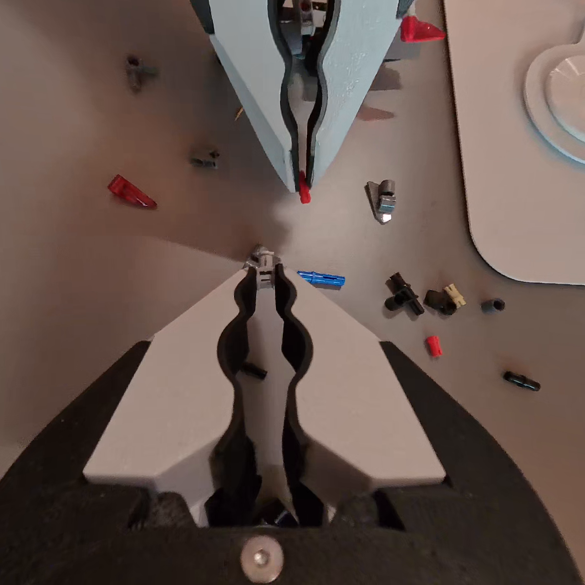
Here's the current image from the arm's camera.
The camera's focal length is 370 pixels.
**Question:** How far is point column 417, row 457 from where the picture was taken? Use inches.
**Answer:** Around 2.7 inches.

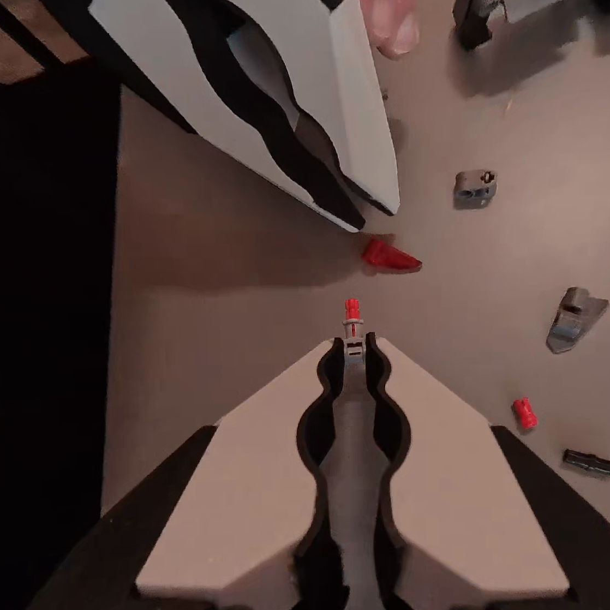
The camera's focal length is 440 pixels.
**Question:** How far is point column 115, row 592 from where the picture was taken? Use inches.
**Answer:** Around 2.3 inches.

